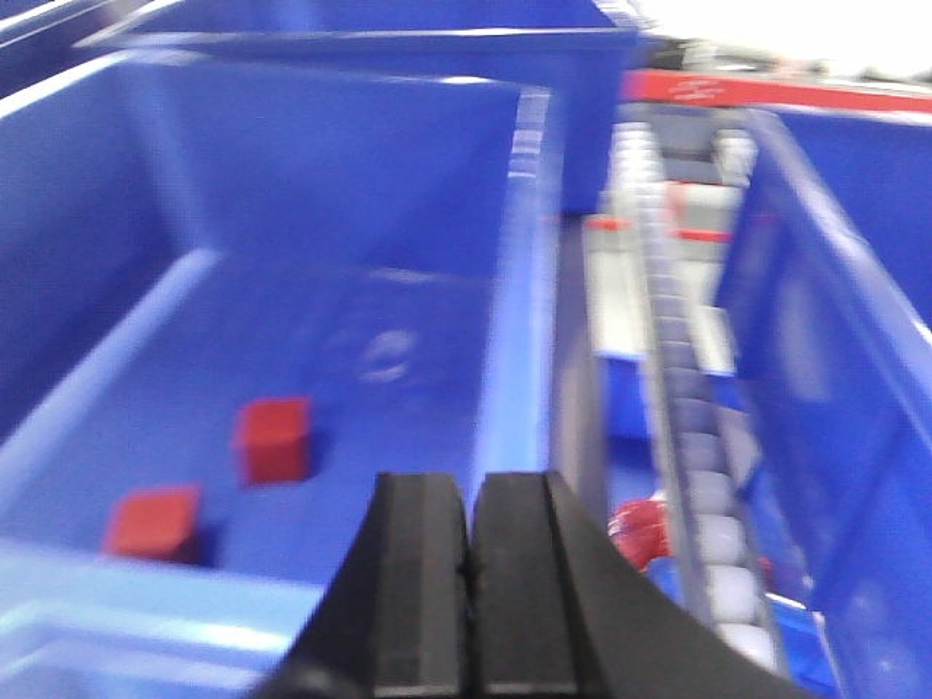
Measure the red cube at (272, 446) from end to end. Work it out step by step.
True size: about 4.8 cm
Endpoints: (272, 399), (272, 482)
Size in pixels = 482 - 399 = 83 px
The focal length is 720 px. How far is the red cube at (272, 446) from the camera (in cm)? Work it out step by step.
Distance from the camera = focal length * true size / size in pixels = 720 * 4.8 / 83 = 41.6 cm
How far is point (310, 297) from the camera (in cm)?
59.5
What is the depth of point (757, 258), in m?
0.509
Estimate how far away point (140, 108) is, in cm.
57.5
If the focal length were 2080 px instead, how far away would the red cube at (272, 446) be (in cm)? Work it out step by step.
Distance from the camera = focal length * true size / size in pixels = 2080 * 4.8 / 83 = 120.3 cm
